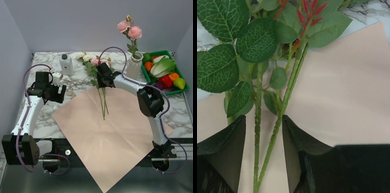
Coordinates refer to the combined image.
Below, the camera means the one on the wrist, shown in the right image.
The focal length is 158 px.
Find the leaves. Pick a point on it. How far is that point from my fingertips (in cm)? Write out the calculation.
Where the fingertips would meet: pixel (263, 118), depth: about 14.9 cm
Leaves: pixel (255, 40), depth: about 11.7 cm
Forward = object depth - fingertip depth = 11.7 - 14.9 = -3.2 cm
Right of the fingertips: about -0.5 cm
Down from the fingertips: about -6.2 cm
Distance = sqrt(forward^2 + right^2 + down^2) = sqrt((-3.2)^2 + (-0.5)^2 + (-6.2)^2) = 7.0 cm
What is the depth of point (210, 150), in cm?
6.9
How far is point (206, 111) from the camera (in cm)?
17.6
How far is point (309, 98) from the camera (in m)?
0.174
